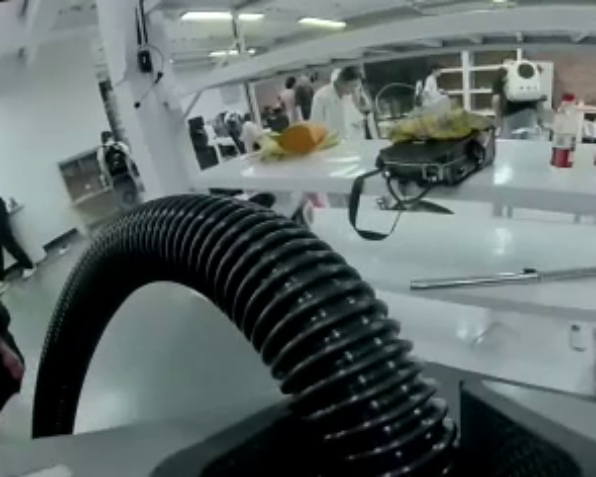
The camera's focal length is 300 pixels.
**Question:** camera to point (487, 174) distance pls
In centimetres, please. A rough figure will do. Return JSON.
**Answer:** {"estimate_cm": 73}

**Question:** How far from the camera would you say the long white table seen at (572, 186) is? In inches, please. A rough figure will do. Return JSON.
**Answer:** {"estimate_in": 21}

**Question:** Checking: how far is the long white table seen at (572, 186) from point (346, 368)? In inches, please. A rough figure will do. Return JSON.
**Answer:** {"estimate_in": 32}

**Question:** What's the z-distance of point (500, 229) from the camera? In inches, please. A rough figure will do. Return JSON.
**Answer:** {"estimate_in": 44}

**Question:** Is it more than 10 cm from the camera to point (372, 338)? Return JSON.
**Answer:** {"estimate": false}

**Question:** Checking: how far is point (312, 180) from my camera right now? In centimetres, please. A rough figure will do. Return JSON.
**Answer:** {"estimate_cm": 106}

